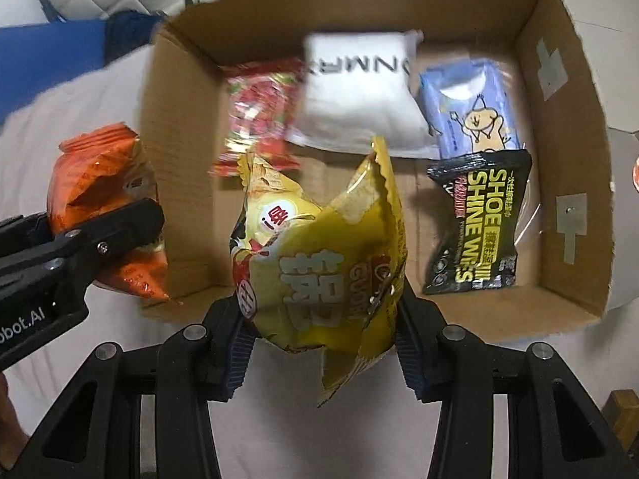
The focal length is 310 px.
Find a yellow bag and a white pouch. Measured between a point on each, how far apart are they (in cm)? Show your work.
Yellow bag: at (318, 277), depth ≈ 8.0 cm
White pouch: at (357, 97), depth ≈ 22.8 cm
Gap across the image ≈ 9.9 cm
Depth gap = 22.8 − 8.0 = 14.8 cm
Distance = √(gap across the image² + depth gap²) = √(9.9² + 14.8²) = 17.8 cm
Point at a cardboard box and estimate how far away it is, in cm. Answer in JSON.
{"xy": [514, 11], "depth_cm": 19.9}
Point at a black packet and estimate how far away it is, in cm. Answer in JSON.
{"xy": [475, 256], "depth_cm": 22.1}
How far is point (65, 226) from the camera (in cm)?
9.4
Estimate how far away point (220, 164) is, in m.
0.28
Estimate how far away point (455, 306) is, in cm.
20.7
